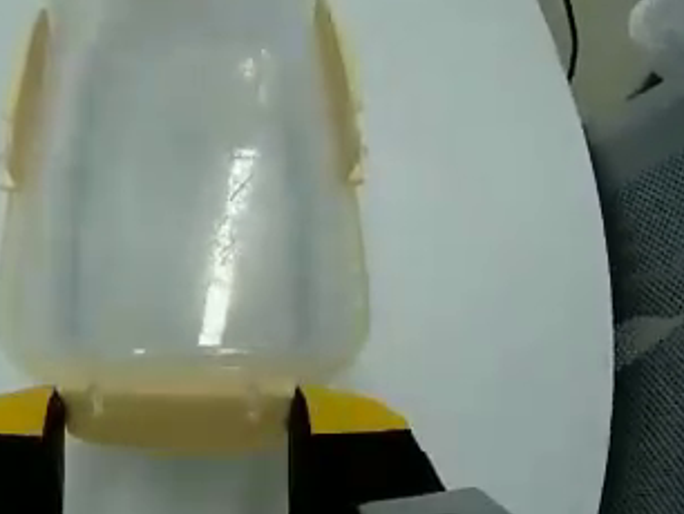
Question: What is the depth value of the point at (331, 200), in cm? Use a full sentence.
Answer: From where the picture was taken, the point at (331, 200) is about 20.3 cm away.

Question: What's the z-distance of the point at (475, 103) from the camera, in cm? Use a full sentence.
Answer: The camera sees the point at (475, 103) at a depth of 26.0 cm.

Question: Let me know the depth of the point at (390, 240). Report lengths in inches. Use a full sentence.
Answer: In this image, the depth of the point at (390, 240) is roughly 8.8 in.

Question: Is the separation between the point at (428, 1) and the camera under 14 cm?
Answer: nope

